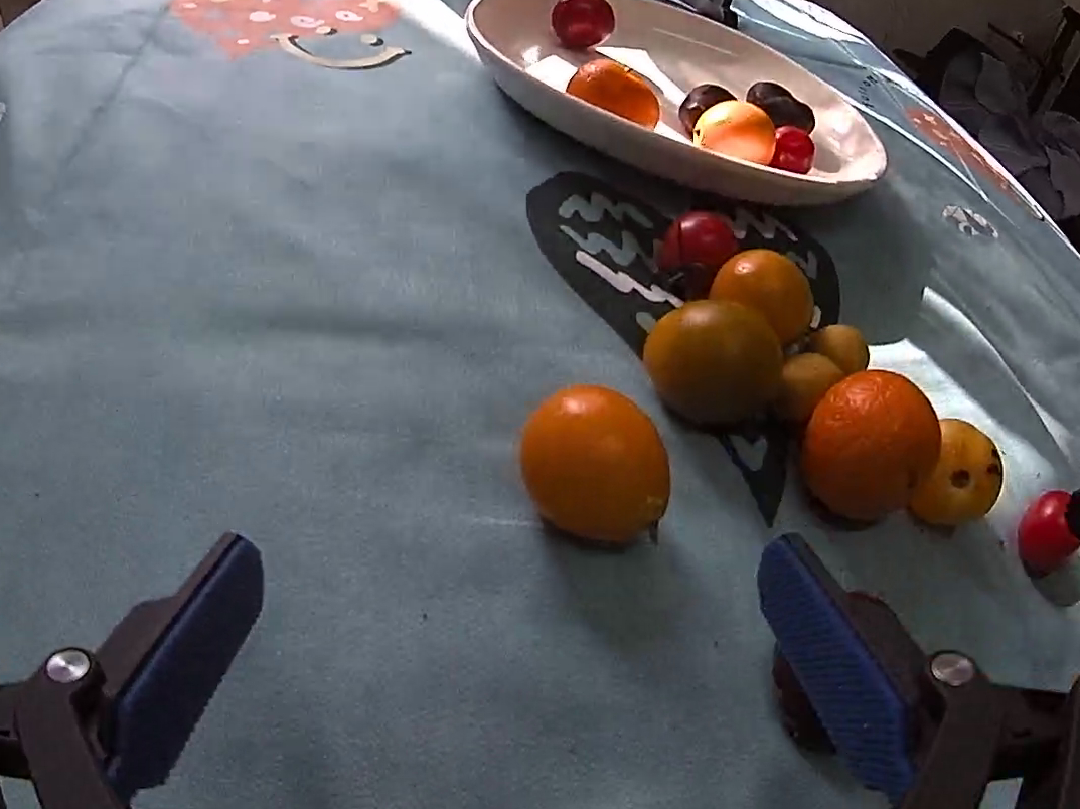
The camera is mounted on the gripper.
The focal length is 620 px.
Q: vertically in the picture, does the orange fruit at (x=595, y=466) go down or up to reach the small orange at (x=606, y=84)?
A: Up.
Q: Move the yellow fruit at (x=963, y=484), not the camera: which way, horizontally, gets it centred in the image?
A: Left.
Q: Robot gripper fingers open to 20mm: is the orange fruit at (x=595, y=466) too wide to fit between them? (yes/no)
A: Yes.
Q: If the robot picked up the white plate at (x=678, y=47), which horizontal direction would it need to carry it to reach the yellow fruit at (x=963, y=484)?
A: Right.
